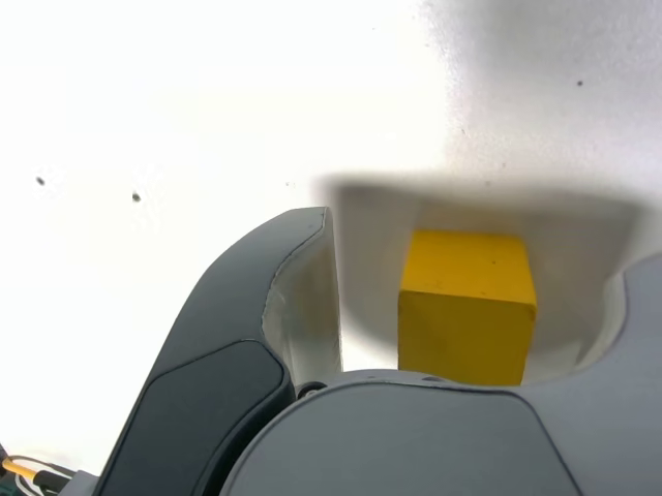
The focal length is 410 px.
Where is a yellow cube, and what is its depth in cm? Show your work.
Location: (468, 308)
Edge pixels: (398, 303), (535, 312)
Size in pixels = sqrt((535 - 398)^2 + (312 - 303)^2) = 137 px
True size: about 3.8 cm
Depth = focal length * true size / size in pixels = 410 * 3.8 / 137 = 11.4 cm
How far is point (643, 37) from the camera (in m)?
0.107
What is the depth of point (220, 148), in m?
0.163
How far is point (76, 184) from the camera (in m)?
0.198
